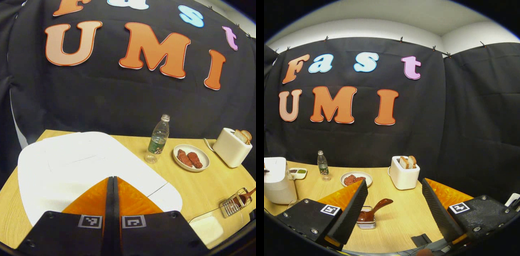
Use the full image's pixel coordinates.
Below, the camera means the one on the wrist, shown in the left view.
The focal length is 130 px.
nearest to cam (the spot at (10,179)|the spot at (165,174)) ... the spot at (10,179)
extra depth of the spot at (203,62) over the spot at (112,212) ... 45.7 centimeters
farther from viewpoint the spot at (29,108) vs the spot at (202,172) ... the spot at (29,108)
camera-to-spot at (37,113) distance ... 66.6 centimeters
